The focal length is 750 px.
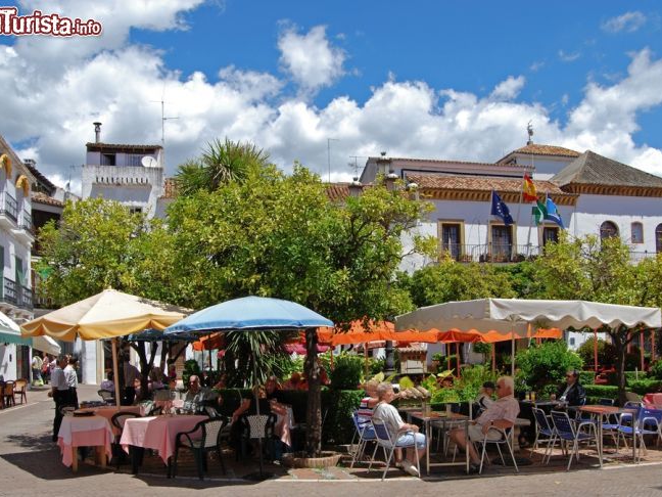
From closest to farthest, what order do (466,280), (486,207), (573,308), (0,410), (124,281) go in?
1. (573,308)
2. (124,281)
3. (0,410)
4. (466,280)
5. (486,207)

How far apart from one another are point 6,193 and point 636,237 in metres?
32.8

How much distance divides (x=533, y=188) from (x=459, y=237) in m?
5.06

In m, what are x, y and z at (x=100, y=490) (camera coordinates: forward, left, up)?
(9.30, 2.88, -3.02)

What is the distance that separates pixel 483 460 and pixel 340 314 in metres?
3.06

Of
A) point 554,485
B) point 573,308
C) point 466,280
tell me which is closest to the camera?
point 554,485

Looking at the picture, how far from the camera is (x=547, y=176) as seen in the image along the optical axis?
4790cm

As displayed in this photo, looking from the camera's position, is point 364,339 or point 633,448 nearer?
point 633,448

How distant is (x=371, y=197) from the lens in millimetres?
11405

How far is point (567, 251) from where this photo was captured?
17.7 m

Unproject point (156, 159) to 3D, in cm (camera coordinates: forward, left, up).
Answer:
(4079, 955, 490)

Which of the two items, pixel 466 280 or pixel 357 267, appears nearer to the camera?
pixel 357 267

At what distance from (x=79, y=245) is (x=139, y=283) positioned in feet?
7.45

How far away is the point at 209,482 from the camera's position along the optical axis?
9.84 metres

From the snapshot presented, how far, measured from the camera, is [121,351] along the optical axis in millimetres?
17471

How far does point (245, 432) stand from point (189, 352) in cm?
3293

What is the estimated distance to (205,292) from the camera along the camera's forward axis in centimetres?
1257

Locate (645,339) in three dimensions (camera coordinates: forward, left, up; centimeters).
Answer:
(3765, -1569, -452)

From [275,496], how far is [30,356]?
102ft

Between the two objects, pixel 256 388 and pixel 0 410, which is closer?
pixel 256 388

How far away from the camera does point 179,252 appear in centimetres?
1243

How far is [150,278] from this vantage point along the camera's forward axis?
16.5m

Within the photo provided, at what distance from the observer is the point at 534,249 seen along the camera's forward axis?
133 ft
